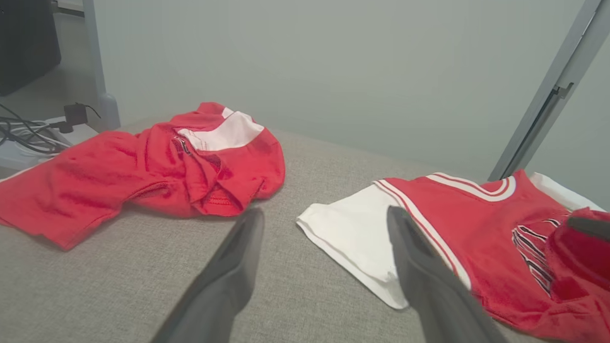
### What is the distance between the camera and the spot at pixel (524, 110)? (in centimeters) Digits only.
60.6

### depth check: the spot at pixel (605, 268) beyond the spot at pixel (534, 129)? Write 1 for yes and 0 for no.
0

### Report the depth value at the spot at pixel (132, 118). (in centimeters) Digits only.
77.2

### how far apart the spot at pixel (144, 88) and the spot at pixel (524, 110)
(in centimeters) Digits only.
82.6

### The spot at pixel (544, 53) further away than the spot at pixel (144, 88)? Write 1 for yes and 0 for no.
0

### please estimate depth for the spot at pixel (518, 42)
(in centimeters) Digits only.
54.4

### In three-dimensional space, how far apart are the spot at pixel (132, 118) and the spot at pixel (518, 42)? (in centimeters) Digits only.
84.9

